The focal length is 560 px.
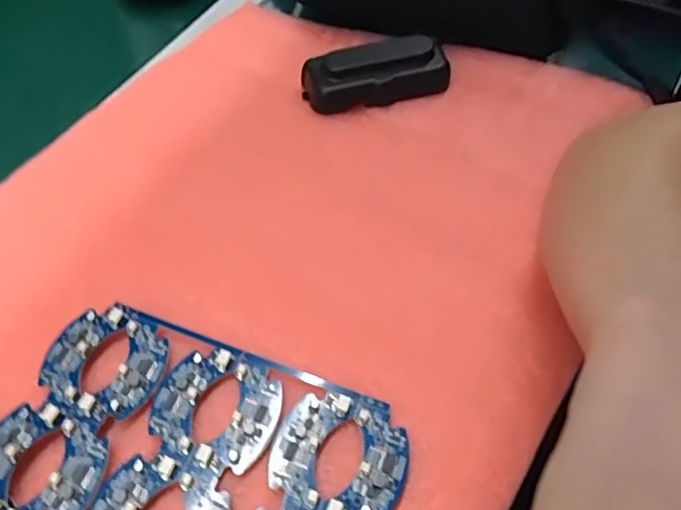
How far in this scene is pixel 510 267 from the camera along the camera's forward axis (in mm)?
362

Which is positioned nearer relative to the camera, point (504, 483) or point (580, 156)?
point (504, 483)

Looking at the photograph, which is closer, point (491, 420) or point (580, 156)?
point (491, 420)

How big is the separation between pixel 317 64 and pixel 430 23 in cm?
13.2

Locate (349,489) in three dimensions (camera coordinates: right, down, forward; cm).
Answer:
(0.4, 11.7, 27.0)

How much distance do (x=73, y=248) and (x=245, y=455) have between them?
19.1 centimetres

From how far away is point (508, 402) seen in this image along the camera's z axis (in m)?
0.31

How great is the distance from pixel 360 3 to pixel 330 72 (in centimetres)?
12.4

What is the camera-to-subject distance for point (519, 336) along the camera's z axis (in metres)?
0.33

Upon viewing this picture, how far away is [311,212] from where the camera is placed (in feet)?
1.29

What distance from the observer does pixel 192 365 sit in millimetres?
302

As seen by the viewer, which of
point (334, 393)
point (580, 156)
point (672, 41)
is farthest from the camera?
point (672, 41)

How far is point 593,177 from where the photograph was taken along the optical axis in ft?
1.06

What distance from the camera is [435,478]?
0.922ft

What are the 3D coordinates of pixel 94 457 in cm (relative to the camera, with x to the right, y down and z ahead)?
(-12.8, 10.5, 26.8)

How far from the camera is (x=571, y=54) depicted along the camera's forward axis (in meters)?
0.49

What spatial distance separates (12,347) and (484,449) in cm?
27.7

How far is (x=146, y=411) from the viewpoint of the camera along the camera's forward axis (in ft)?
0.95

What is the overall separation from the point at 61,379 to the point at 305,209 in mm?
193

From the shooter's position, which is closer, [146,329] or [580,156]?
[146,329]

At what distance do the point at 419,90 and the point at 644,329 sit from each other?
1.027 ft

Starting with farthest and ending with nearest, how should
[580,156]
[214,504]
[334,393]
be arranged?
[580,156] > [334,393] > [214,504]

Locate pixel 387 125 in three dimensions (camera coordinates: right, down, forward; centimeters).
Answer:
(3.3, -9.6, 44.3)
